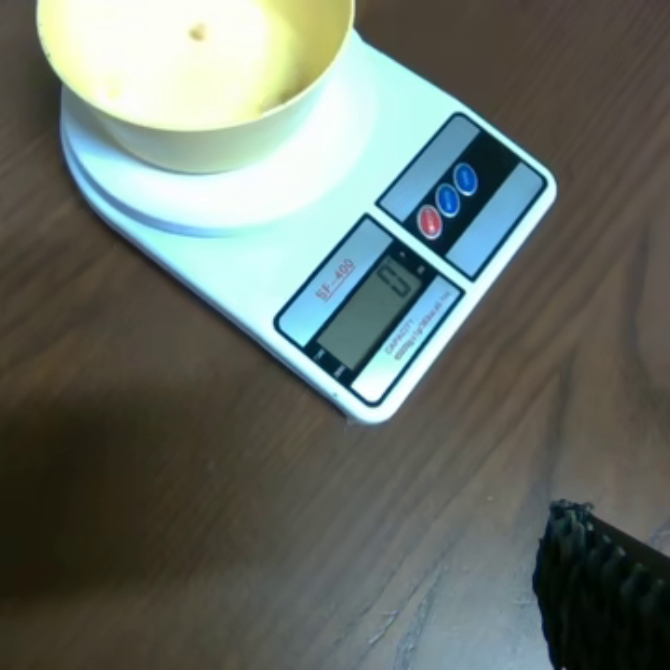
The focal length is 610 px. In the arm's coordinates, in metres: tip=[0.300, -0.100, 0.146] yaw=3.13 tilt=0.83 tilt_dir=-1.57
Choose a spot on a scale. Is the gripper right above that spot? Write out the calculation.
Scale: pixel (347, 242)
Where the gripper would land: (266, 564)
Gap right in the image ≈ 0.034 m
Gap up in the image ≈ 0.129 m
Image right, in the arm's axes = (cos(yaw), sin(yaw)) = (cos(3.13), sin(3.13)) = (-1.000, 0.012)
Image up, in the arm's axes = (-sin(yaw), cos(yaw)) = (-0.012, -1.000)
Move = gap right × image right + gap up × image up = 0.034 × (-1.000, 0.012) + 0.129 × (-0.012, -1.000) = (-0.036, -0.129) m
Target = tip + move = (0.300, -0.100) + (-0.036, -0.129) = (0.264, -0.229) m
Length of the move = √((-0.036)² + (-0.129)²) = 0.134 m
Lined up (within 0.02 m)? 0.134 ≥ 0.02, so no
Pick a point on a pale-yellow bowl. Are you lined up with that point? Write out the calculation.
Pale-yellow bowl: pixel (194, 73)
Where the gripper would land: (266, 564)
Gap right in the image ≈ -0.033 m
Gap up in the image ≈ 0.198 m
Image right, in the arm's axes = (cos(yaw), sin(yaw)) = (cos(3.13), sin(3.13)) = (-1.000, 0.012)
Image up, in the arm's axes = (-sin(yaw), cos(yaw)) = (-0.012, -1.000)
Move = gap right × image right + gap up × image up = -0.033 × (-1.000, 0.012) + 0.198 × (-0.012, -1.000) = (0.031, -0.198) m
Target = tip + move = (0.300, -0.100) + (0.031, -0.198) = (0.331, -0.298) m
Length of the move = √(0.031² + (-0.198)²) = 0.200 m
Lined up (within 0.02 m)? 0.200 ≥ 0.02, so no
